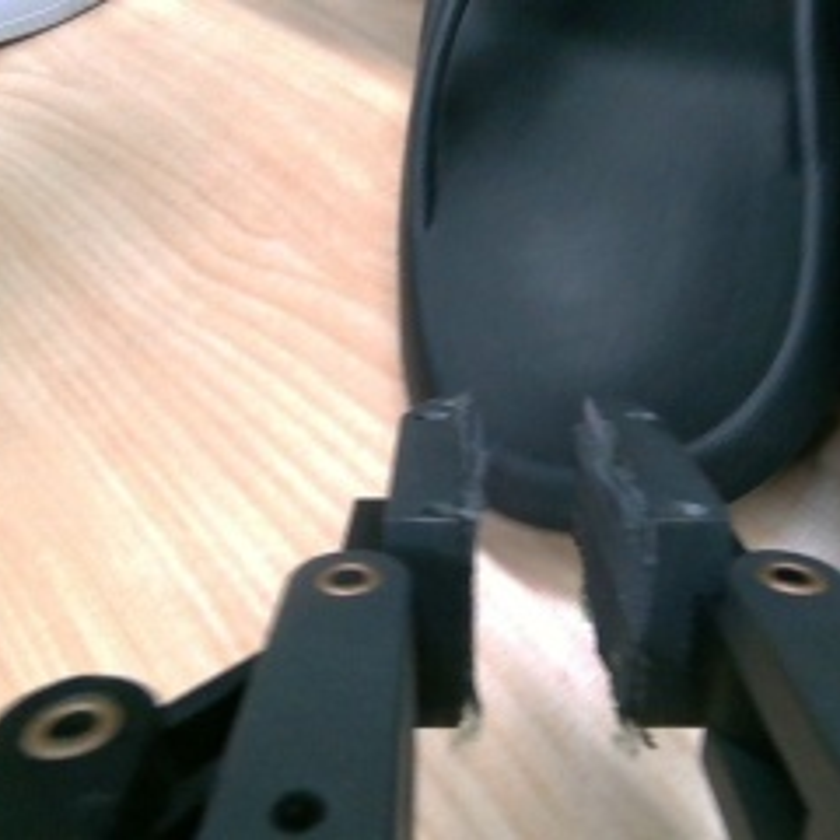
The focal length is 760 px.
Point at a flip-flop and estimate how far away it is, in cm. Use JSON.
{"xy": [621, 166], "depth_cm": 15.9}
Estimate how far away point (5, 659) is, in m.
0.172
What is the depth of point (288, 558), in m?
0.167
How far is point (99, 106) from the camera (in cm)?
29.9
